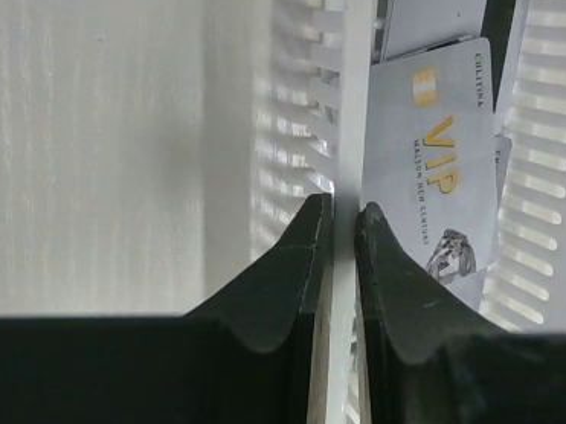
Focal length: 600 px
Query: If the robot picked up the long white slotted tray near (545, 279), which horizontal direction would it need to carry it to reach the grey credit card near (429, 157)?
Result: Left.
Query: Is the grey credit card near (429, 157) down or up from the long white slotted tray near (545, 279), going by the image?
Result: Up.
